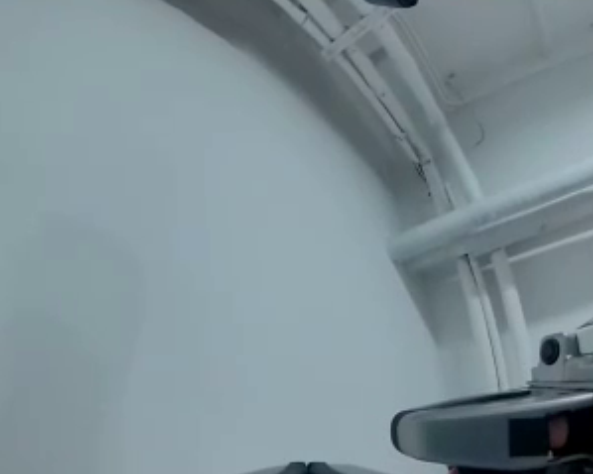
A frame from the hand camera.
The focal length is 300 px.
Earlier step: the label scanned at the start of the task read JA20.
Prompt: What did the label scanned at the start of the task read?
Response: The label read JA20.

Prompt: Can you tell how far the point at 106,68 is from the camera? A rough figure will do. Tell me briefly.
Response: Depth: 0.64 m.

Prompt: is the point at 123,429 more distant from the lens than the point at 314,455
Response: No.

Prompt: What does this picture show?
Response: It shows a large, smooth pale surface with a curved edge, white pipes or beams beside it, and part of a dark, rounded device at the lower right.

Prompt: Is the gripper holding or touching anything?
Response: No, the gripper doesn't appear to be holding or touching anything.

